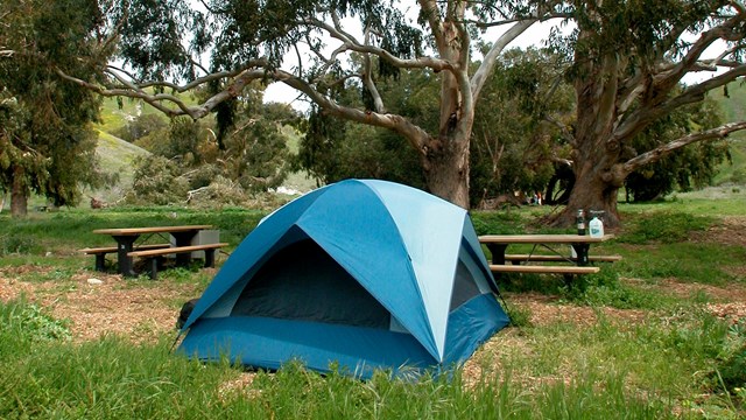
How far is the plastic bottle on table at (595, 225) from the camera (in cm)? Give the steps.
Endpoints: (595, 215), (595, 238)
Real size ≈ 27.7 cm
Size in the image = 238 − 215 = 23 px
Focal length ≈ 670 px
Depth = focal length × real size / size in the image = 670 × 27.7 / 23 = 806.9 cm
